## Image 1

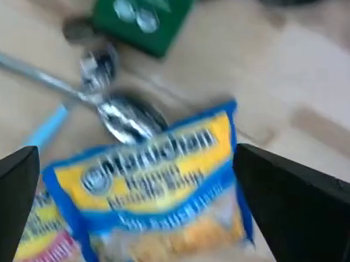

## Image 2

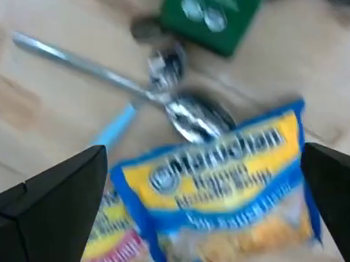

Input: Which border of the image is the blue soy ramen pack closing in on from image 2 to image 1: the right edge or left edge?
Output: left edge
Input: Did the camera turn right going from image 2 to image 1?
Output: yes
